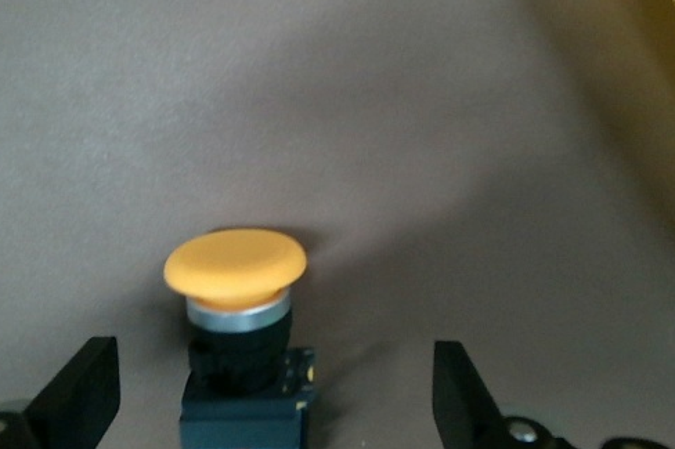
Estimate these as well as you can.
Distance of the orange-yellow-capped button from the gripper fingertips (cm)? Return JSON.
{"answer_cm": 3}
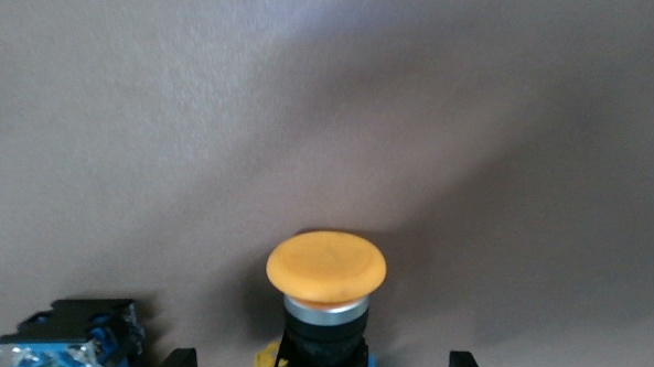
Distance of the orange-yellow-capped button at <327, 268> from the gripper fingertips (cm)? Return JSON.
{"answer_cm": 4}
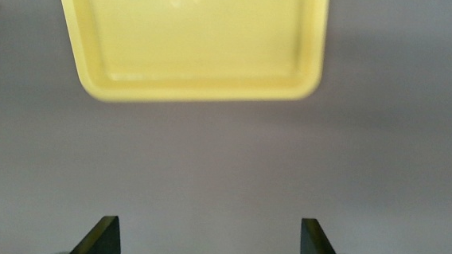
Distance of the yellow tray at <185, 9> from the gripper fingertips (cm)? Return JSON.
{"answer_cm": 33}
